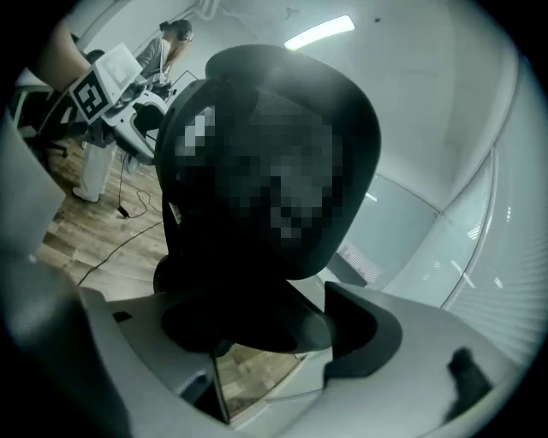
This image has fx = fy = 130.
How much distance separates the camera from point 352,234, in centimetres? 173.2 centimetres
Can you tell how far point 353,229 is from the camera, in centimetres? 174.9 centimetres
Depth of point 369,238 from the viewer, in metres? 1.578 metres
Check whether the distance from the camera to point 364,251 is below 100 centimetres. no
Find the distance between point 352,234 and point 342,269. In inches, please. 20.7 inches
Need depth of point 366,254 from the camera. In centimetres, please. 152.9 centimetres
